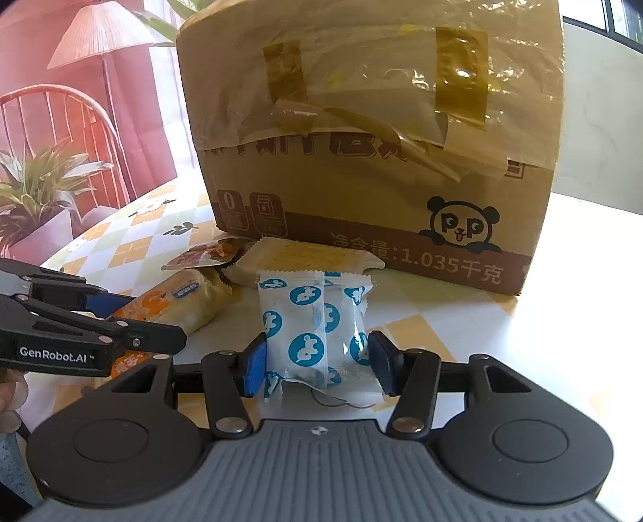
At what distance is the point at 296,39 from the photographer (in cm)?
14.8

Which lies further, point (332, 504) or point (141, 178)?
point (141, 178)

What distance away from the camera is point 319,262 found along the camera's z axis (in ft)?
0.69

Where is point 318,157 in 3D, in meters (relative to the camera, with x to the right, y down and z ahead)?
(-0.002, -0.075, 0.197)

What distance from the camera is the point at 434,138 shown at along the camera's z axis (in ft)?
0.49

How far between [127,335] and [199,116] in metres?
0.19

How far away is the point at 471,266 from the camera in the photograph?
0.610 feet

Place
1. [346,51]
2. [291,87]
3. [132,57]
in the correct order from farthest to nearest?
[132,57]
[291,87]
[346,51]

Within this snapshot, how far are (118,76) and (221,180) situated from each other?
1.407ft

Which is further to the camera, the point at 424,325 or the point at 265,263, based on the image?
the point at 265,263

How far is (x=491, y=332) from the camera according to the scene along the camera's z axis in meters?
0.16

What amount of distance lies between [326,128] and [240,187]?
0.11m

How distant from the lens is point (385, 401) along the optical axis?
13.1 cm

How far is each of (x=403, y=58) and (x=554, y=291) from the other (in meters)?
0.20

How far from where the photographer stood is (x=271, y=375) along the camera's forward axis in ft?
0.38

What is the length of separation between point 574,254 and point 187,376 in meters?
0.32

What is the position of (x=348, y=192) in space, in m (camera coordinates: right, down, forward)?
(0.019, -0.051, 0.203)

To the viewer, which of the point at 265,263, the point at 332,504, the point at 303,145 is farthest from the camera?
the point at 265,263

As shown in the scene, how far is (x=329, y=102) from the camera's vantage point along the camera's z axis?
0.544 ft

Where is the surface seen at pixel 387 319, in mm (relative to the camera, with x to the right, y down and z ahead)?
(42, 34, 186)

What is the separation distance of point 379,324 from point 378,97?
137 millimetres

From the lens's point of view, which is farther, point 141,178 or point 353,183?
point 141,178

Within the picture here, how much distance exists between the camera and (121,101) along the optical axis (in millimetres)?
416
